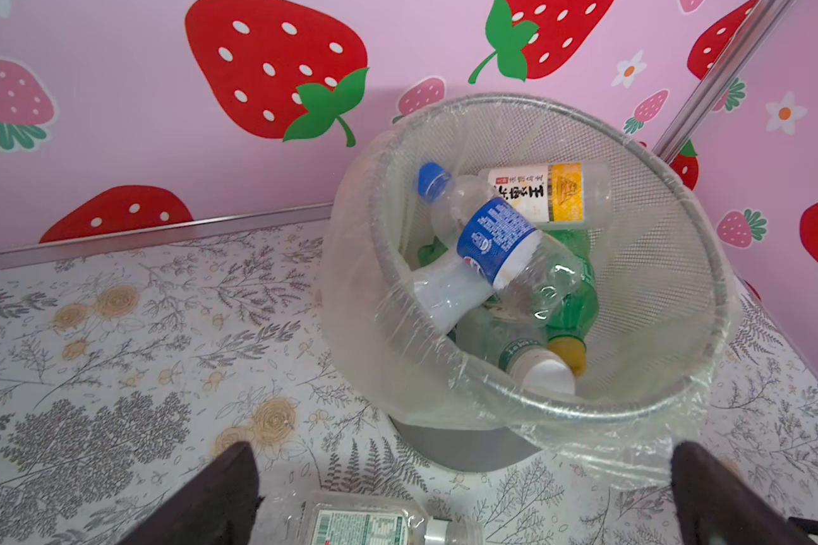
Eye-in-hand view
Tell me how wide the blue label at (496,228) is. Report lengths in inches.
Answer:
about 2.1 in
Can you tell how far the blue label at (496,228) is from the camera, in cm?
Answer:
about 32.7 cm
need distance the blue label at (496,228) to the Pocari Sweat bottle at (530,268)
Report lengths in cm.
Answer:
about 4.0 cm
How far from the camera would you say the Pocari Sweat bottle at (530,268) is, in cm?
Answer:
about 33.0 cm
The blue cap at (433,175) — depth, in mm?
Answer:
about 365 mm
